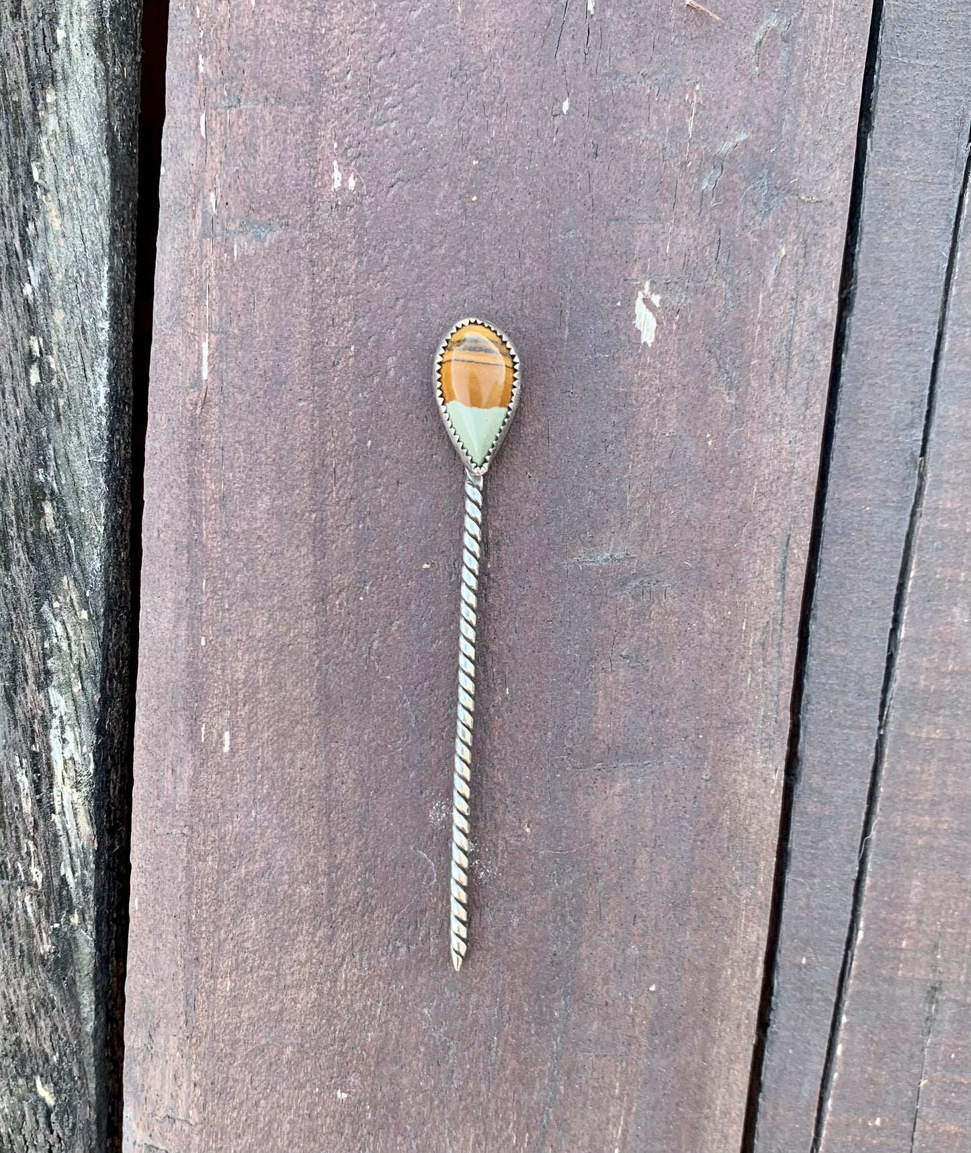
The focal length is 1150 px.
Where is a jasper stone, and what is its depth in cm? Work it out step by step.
Position in the image: (476, 386)
Edge pixels: (475, 323), (478, 464)
Span in pixels = sqrt((478 - 475)^2 + (464 - 323)^2) = 141 px
True span ≈ 2.8 cm
Distance = focal length * true span / span in pixels = 1150 * 2.8 / 141 = 22.8 cm
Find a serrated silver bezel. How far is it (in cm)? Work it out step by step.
Position in the image: (508, 411)
Edge pixels: (475, 316), (479, 475)
Span in pixels = sqrt((479 - 475)^2 + (475 - 316)^2) = 159 px
True span ≈ 3.3 cm
Distance = focal length * true span / span in pixels = 1150 * 3.3 / 159 = 23.9 cm
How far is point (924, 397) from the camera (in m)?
0.235
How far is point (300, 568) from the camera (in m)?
0.240
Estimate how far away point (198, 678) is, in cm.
24.1
